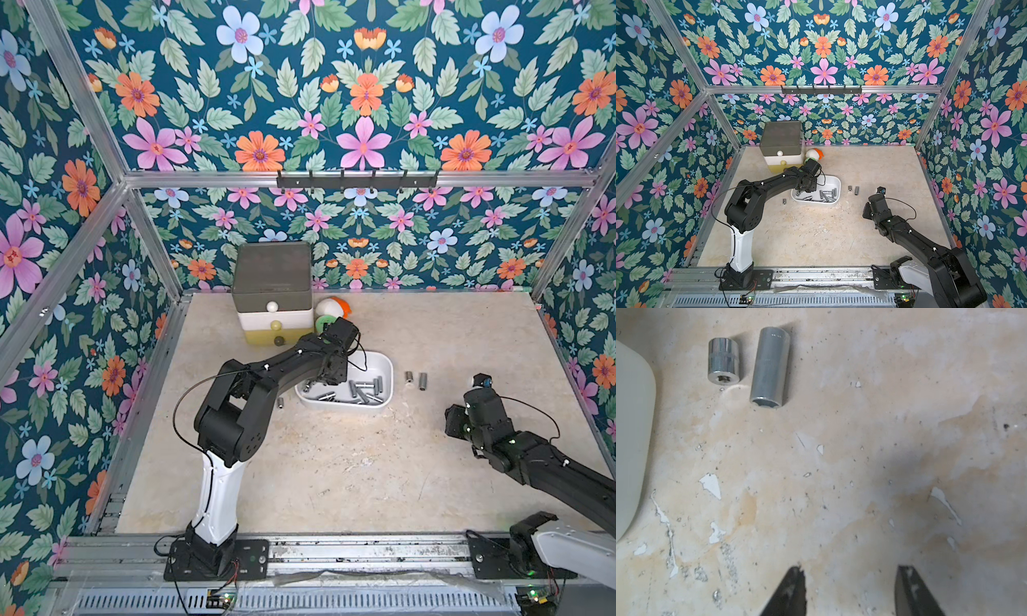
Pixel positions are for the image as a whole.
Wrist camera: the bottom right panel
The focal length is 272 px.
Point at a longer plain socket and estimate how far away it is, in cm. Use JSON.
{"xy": [771, 366], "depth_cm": 16.8}
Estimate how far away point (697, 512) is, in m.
0.177
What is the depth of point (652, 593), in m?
0.172
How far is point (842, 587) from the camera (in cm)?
14.2
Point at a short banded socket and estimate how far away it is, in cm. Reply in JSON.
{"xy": [722, 360], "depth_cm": 18.0}
